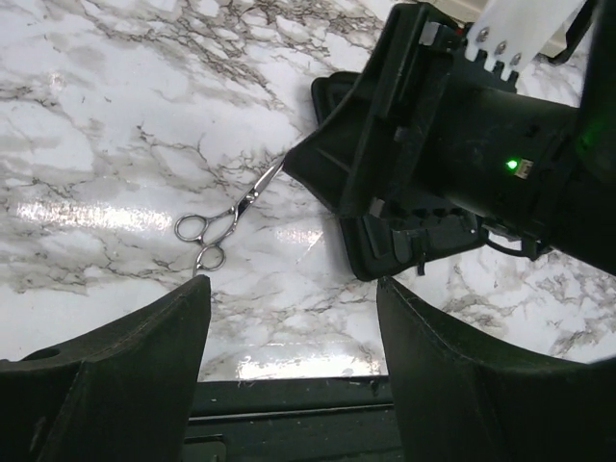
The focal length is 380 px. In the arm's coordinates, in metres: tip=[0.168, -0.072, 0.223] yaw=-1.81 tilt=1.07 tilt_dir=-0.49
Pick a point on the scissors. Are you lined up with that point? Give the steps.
Scissors: at (208, 245)
Spot straight below the gripper: (208, 286)
Gap right in the picture ≈ -0.001 m
Gap up in the picture ≈ 0.037 m
Picture right, in the arm's axes = (cos(yaw), sin(yaw)) = (cos(-1.81), sin(-1.81)) = (-0.237, -0.972)
Picture up, in the arm's axes = (-sin(yaw), cos(yaw)) = (0.972, -0.237)
Move = gap right × picture right + gap up × picture up = -0.001 × (-0.237, -0.972) + 0.037 × (0.972, -0.237) = (0.036, -0.008) m
Target = tip + move = (0.168, -0.072) + (0.036, -0.008) = (0.204, -0.080) m
Length of the move = √(0.036² + (-0.008)²) = 0.037 m
Lined up (within 0.02 m)? 0.037 ≥ 0.02, so no
